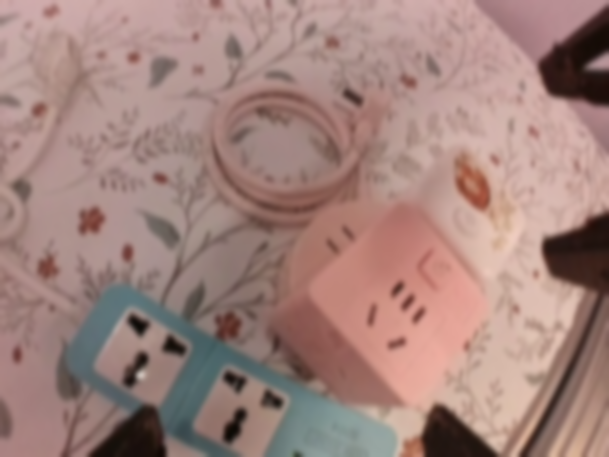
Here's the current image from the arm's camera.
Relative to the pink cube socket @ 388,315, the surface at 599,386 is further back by 13.6 cm.
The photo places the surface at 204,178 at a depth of 22.8 cm.
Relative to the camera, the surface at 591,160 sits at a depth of 39.8 cm.
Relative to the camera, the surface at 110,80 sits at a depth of 23.4 cm.
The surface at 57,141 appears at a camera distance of 20.7 cm.
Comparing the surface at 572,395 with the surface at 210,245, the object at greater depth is the surface at 572,395.
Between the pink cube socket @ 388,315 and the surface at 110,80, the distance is 23.3 cm.
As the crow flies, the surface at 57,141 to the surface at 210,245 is 11.9 cm.
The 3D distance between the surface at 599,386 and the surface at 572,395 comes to 4.6 cm.
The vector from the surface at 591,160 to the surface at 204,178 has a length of 45.5 cm.
